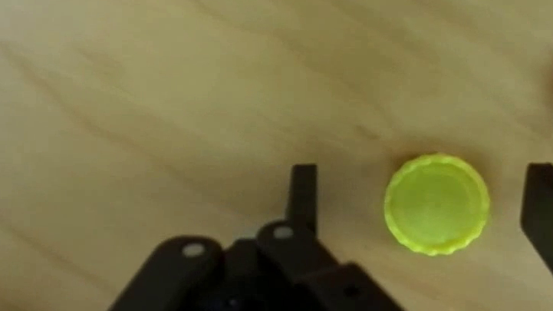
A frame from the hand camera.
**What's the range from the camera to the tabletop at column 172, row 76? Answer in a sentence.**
The camera is 16.9 centimetres from the tabletop.

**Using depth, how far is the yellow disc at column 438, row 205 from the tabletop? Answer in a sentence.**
The distance is about 8.9 centimetres.

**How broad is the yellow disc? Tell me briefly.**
Around 3.2 centimetres across.

